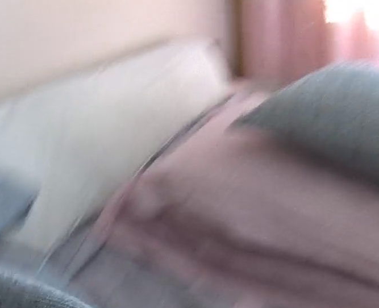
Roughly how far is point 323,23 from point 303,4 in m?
0.10

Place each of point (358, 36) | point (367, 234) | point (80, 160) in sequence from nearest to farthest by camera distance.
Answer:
point (367, 234) < point (80, 160) < point (358, 36)

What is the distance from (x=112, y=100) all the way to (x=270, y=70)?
3.404ft

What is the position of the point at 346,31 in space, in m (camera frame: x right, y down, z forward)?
(0.576, -0.462, 1.433)

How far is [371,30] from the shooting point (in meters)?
1.39

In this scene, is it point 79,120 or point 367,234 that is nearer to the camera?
point 367,234

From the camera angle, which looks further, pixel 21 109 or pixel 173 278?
pixel 21 109

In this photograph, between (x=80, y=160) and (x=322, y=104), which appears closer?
(x=322, y=104)

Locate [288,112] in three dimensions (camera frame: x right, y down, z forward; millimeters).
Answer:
(131, -57, 552)

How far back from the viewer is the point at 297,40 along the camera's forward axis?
62.56 inches

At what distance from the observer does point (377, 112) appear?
0.50 metres

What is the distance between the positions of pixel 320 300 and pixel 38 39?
71.0 cm

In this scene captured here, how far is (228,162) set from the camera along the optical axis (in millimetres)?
597

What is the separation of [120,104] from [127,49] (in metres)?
0.36

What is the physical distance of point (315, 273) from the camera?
512 millimetres

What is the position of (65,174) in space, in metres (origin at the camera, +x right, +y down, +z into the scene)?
(-0.190, 0.029, 0.637)

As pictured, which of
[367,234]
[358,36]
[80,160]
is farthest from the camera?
[358,36]

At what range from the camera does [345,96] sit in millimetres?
530

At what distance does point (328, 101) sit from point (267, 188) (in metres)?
0.14

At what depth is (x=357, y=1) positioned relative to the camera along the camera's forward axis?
4.518ft

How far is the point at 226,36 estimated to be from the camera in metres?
1.67

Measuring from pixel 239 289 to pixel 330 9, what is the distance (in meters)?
1.24

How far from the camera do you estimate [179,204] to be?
23.48 inches
